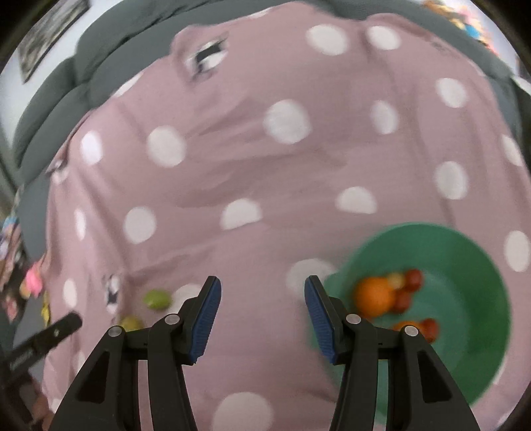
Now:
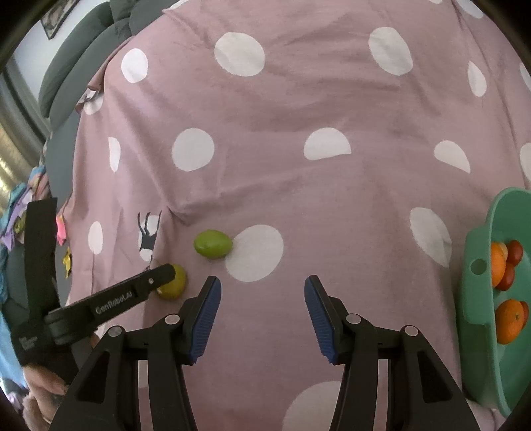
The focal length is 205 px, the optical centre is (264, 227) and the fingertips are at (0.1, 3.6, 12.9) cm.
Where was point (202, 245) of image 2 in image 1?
[150, 301]
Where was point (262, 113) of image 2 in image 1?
[187, 193]
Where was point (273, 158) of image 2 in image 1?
[198, 229]
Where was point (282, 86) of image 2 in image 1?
[199, 170]
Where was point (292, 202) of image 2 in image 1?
[212, 264]
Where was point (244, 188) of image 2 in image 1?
[177, 255]
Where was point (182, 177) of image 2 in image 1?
[133, 247]
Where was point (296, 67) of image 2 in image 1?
[208, 154]
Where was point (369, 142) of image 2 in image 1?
[275, 205]
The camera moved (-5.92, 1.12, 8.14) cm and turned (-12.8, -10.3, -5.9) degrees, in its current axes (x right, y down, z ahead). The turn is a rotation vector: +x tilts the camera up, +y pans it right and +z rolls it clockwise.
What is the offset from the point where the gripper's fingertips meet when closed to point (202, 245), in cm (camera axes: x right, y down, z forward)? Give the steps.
Match in image 1: (150, 301)
Lens distortion: too large to triangulate
Depth ≈ 22.0 cm
Right of the camera ≈ -6.9 cm
Down from the camera ≈ 2.1 cm
Offset = (right, down, depth) - fingertips = (-6.9, 2.1, 22.0) - (0.1, 3.6, 12.9) = (-7.0, -1.5, 9.1) cm
Between the fingers? no
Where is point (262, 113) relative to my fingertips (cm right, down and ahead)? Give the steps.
Match in image 1: (187, 193)
Lens distortion: too large to triangulate
Depth ≈ 24.9 cm
Right of the camera ≈ -0.3 cm
Down from the camera ≈ -15.5 cm
Offset = (right, down, depth) - fingertips = (-0.3, -15.5, 24.9) - (0.1, 3.6, 12.9) = (-0.4, -19.1, 12.0) cm
Between the fingers? no
